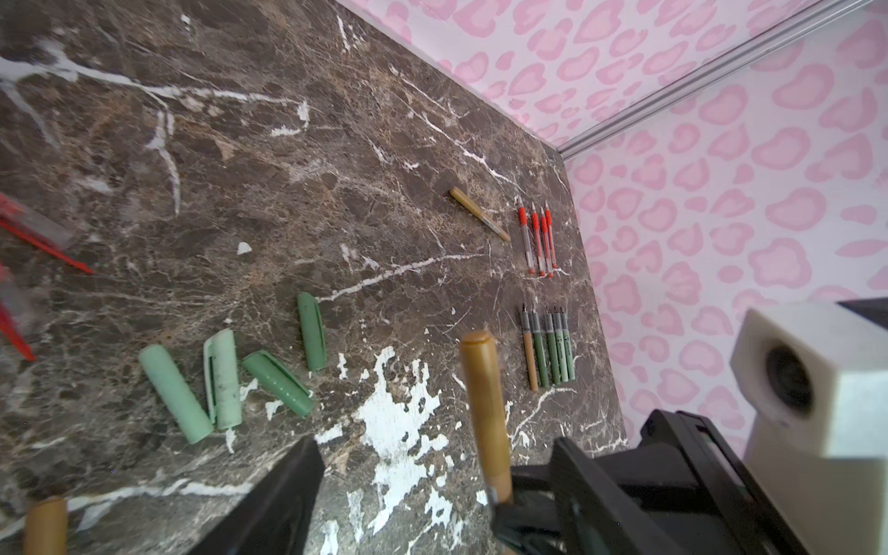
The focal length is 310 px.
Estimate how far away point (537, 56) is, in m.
0.54
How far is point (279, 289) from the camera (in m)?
0.25
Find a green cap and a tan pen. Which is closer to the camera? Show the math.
Green cap: at (263, 365), depth ≈ 21.8 cm
Tan pen: at (458, 193), depth ≈ 42.4 cm
Depths: 21.8 < 42.4
Closer to the camera: green cap
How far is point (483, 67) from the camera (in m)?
0.54
